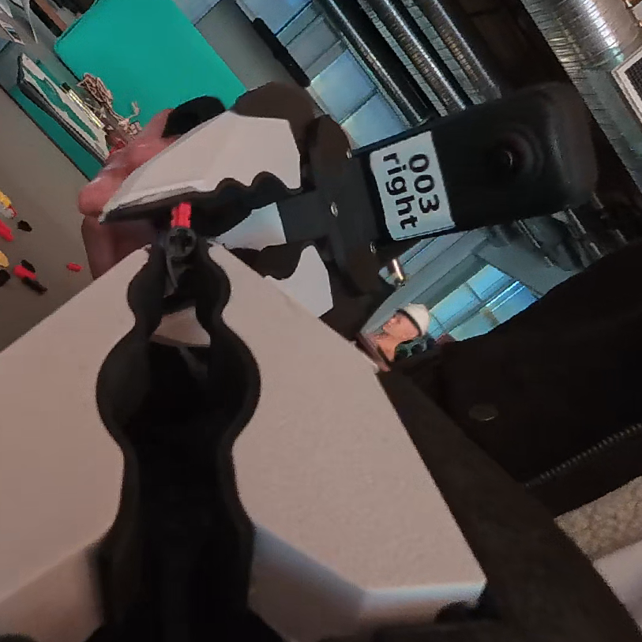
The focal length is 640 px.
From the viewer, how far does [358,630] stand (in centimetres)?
6.6

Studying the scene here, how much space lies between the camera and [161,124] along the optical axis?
20.5cm

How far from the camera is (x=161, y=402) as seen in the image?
34.1 cm

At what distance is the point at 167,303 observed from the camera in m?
0.143

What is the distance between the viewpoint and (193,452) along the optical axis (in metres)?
0.327

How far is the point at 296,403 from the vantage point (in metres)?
0.091

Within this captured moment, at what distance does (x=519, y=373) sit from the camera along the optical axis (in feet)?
1.287

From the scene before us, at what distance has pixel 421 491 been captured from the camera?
0.264ft

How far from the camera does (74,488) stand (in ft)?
0.235
